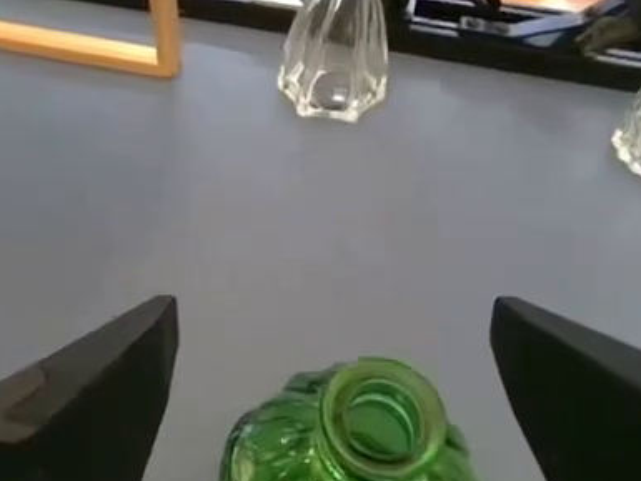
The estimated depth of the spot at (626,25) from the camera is 34.5 centimeters.
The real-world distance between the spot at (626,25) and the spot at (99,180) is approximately 33.1 centimeters.
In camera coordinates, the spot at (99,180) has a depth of 26.1 centimeters.
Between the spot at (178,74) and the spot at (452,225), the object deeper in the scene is the spot at (178,74).
